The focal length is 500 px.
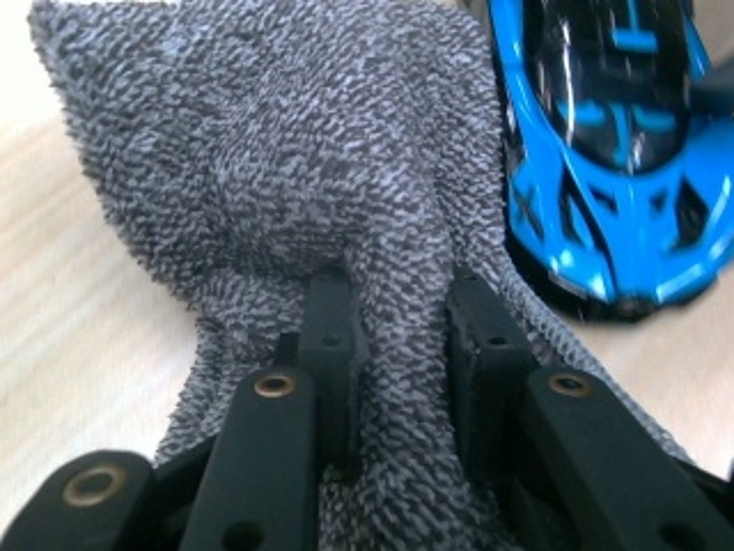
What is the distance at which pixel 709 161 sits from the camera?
12.5cm

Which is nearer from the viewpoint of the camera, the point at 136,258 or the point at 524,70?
the point at 136,258

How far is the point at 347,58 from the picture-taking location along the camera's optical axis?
0.299ft

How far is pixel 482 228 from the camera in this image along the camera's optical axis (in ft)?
0.321

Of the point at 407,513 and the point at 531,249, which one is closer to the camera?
the point at 407,513

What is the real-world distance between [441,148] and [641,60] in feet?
0.241

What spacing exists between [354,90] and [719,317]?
4.64 inches

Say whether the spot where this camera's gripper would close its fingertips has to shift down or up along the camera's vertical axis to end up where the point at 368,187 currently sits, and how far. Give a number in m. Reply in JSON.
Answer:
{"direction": "up", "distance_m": 0.023}

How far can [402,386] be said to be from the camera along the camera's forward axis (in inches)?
3.19

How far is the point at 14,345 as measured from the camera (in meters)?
0.114

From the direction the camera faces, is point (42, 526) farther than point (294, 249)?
No

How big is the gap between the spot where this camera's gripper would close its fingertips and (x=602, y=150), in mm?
67

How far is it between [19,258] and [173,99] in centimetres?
6.8

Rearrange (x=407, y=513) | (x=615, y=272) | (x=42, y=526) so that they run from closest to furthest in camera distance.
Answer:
(x=42, y=526) → (x=407, y=513) → (x=615, y=272)

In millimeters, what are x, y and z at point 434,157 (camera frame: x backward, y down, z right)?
(-98, -23, 13)

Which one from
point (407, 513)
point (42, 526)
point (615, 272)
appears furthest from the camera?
point (615, 272)

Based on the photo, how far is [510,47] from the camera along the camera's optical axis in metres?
0.133

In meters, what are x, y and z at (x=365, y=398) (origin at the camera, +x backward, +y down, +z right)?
(-0.081, 0.020, 0.000)

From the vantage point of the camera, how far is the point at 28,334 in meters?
0.115

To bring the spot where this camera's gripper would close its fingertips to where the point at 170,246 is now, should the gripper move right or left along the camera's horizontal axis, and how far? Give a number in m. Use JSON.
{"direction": "left", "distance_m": 0.042}

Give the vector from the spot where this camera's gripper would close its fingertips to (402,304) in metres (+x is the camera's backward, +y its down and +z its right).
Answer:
(0.029, -0.003, 0.001)

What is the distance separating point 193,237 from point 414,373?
48 millimetres

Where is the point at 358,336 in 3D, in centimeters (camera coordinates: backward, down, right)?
(-8.2, 1.0, -0.1)

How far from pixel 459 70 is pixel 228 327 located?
70 mm

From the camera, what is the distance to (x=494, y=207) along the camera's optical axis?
0.099m

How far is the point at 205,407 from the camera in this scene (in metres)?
0.089
